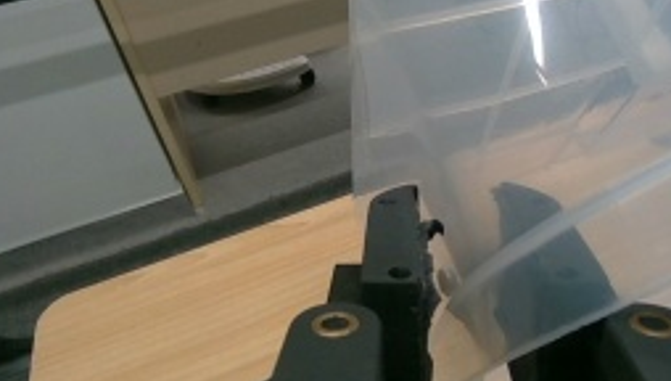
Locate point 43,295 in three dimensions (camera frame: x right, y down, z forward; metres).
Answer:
(-0.675, 0.245, 1.414)

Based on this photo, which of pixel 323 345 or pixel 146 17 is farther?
pixel 146 17

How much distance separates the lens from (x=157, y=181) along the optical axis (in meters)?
1.481

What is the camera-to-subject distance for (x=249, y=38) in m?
1.391

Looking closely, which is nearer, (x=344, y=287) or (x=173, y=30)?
(x=344, y=287)

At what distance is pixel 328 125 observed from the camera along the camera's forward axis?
1.790m

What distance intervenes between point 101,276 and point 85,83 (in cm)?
45.5

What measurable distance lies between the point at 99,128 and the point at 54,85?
0.417ft

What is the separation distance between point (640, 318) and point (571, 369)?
0.013 metres

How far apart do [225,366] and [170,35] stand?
3.583 ft

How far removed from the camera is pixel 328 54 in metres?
2.173

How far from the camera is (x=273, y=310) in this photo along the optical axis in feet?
1.374

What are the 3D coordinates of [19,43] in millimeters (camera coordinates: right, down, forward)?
(-628, -294, 1229)

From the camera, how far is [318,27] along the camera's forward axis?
142.9 centimetres

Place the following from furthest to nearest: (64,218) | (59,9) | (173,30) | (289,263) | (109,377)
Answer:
(64,218)
(173,30)
(59,9)
(289,263)
(109,377)

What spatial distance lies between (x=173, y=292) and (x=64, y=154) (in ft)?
3.446

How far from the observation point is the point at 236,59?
1407mm

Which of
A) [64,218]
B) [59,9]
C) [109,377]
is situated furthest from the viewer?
[64,218]

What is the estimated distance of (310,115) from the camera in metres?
1.856

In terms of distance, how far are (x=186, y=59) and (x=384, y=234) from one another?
1359mm

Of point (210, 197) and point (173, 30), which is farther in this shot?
point (210, 197)

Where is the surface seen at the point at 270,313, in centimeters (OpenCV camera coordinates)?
(-4.5, 8.8, 41.8)

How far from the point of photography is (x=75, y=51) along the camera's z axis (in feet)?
4.157
